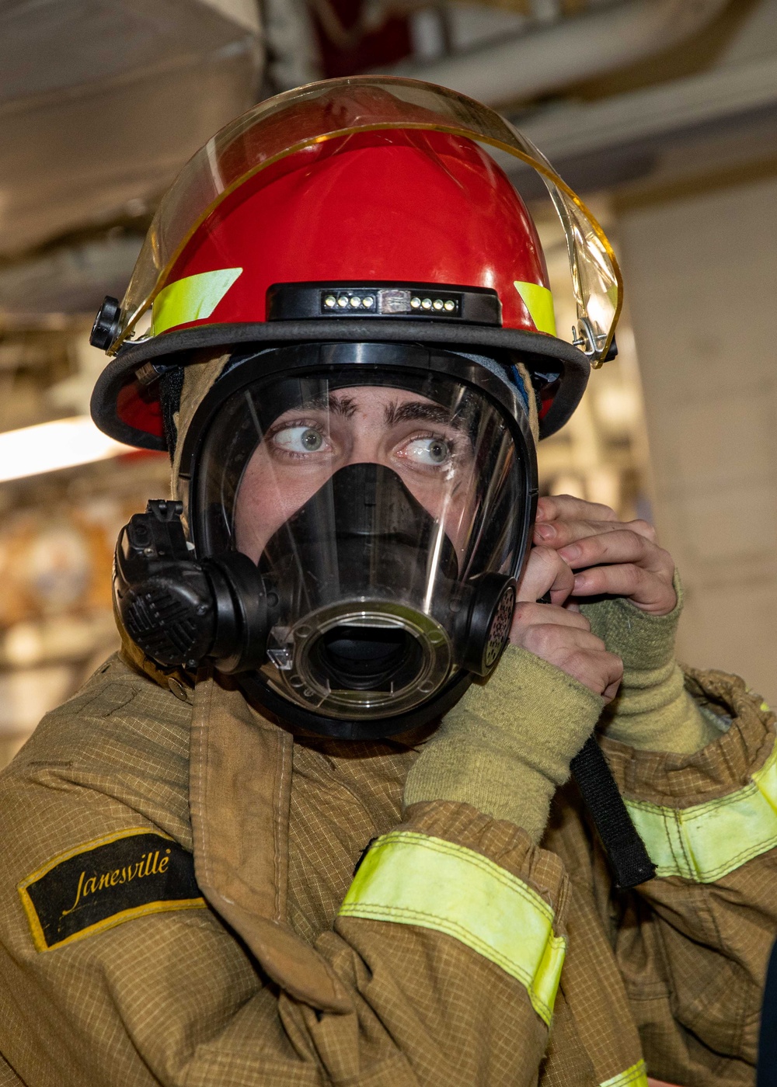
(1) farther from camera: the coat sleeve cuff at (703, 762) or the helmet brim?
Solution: I'd go with the coat sleeve cuff.
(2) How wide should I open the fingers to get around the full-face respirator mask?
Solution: It measures about 19.4cm.
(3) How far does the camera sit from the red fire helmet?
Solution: Depth: 82.4cm.
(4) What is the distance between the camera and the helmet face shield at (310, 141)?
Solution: 82.7cm, roughly.
